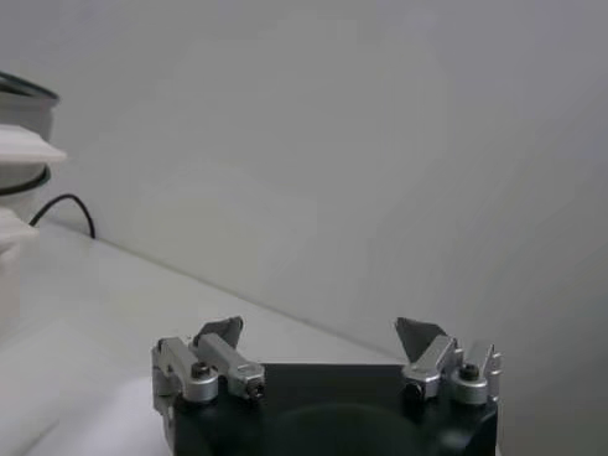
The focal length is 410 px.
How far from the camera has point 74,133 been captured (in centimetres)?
62.7

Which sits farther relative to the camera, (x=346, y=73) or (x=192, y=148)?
(x=192, y=148)

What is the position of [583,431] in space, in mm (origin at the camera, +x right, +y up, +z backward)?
(388, -282, -558)

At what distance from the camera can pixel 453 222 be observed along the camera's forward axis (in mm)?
538

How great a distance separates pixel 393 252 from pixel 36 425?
43.1 centimetres

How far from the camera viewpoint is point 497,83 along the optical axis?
0.499 metres

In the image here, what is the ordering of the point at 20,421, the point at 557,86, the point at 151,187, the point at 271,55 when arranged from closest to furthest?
the point at 20,421 → the point at 557,86 → the point at 271,55 → the point at 151,187

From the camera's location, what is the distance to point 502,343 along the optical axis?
1.823 feet

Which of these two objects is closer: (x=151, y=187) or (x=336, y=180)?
(x=336, y=180)

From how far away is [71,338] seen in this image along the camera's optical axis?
39.9 centimetres

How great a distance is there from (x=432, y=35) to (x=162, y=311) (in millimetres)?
482

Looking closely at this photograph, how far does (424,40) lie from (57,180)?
587mm

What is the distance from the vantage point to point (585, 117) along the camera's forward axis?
485 mm

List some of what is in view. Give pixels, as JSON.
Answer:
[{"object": "dark cable", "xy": [68, 196]}]

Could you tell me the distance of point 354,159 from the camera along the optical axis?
549mm

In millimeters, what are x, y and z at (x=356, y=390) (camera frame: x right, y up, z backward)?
(19, -60, -150)

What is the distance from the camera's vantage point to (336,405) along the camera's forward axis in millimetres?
140

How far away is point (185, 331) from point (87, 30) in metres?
0.470
